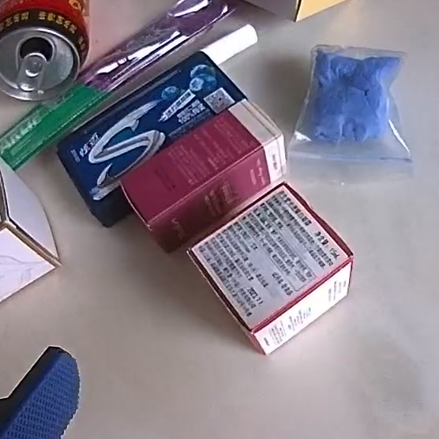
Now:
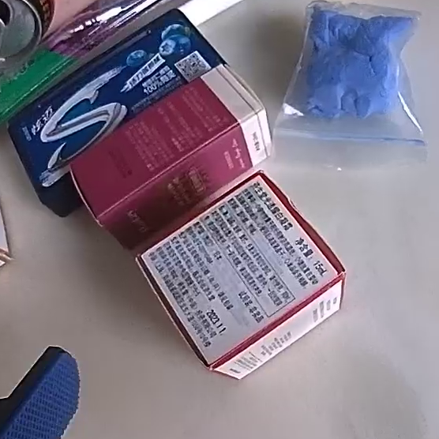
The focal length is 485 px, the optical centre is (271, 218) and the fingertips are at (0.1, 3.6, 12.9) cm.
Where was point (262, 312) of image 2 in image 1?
[291, 287]
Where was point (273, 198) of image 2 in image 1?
[295, 202]
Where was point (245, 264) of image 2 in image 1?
[276, 252]
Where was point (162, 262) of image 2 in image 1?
[209, 253]
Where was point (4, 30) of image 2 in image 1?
[46, 65]
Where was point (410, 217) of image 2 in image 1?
[403, 221]
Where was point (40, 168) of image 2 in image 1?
[90, 184]
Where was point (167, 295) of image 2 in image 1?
[215, 278]
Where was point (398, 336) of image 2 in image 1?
[398, 316]
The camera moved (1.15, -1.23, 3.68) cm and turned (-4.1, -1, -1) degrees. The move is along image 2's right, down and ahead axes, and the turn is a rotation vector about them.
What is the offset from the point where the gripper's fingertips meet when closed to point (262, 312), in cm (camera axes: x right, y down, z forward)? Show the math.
Match in image 1: (291, 287)
Lens distortion: small
Corrected for the turn = (291, 287) rotated by (4.1, 1, 1) degrees = (298, 252)
Disparity in y = 252 - 312 = -60 px
Pixels from centre = 252 - 218 = 34 px
Depth = (focal length * move down - pixels from centre * move ahead) / disparity = (485 * (-1.23) - 34 * 3.68) / (-60) = (-596.55 - 125.12) / (-60) = -721.67 / (-60) = 12.0 cm
Right of the camera = (x - centre x) * depth / focal length = (262 - 271) * 12.0 / 485 = -0.2 cm
Down from the camera = (y - centre y) * depth / focal length = (312 - 218) * 12.0 / 485 = 2.3 cm
Offset = (right, down, depth) - fingertips = (-0.2, 2.3, 12.0) - (0.1, 3.6, 12.9) = (-0.3, -1.3, -0.9) cm
Between the fingers? maybe
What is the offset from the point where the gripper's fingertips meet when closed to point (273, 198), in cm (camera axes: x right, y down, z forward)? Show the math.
Match in image 1: (295, 202)
Lens distortion: small
Corrected for the turn = (295, 202) rotated by (4.1, 1, 1) degrees = (304, 168)
Disparity in x = 304 - 273 = 31 px
Pixels from centre = 304 - 271 = 33 px
Depth = (focal length * move right - pixels from centre * move ahead) / disparity = (485 * 1.15 - 33 * 3.68) / 31 = (557.75 - 121.44) / 31 = 436.31 / 31 = 14.1 cm
Right of the camera = (x - centre x) * depth / focal length = (273 - 271) * 14.1 / 485 = 0.1 cm
Down from the camera = (y - centre y) * depth / focal length = (198 - 218) * 14.1 / 485 = -0.6 cm
Offset = (right, down, depth) - fingertips = (0.1, -0.6, 14.1) - (0.1, 3.6, 12.9) = (0.0, -4.2, 1.2) cm
Between the fingers? no
